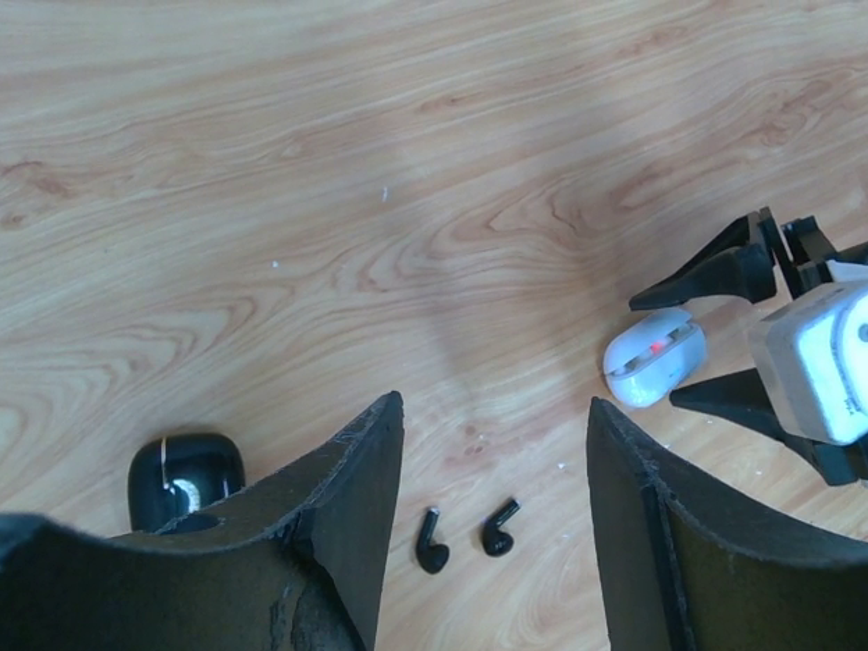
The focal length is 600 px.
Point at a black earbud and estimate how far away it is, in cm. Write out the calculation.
Position in the image: (495, 539)
Endpoints: (493, 556), (503, 507)
Size in pixels = sqrt((503 - 493)^2 + (556 - 507)^2) = 50 px
Actual size ≈ 2.5 cm
Distance = focal length * actual size / size in pixels = 600 * 2.5 / 50 = 30.0 cm
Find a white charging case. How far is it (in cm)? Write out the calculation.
Position in the image: (655, 354)
Endpoints: (630, 326), (675, 387)
Size in pixels = sqrt((675 - 630)^2 + (387 - 326)^2) = 76 px
Actual size ≈ 4.3 cm
Distance = focal length * actual size / size in pixels = 600 * 4.3 / 76 = 33.9 cm
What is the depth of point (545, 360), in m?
0.336
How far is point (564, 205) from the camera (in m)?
0.342
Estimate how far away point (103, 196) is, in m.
0.257
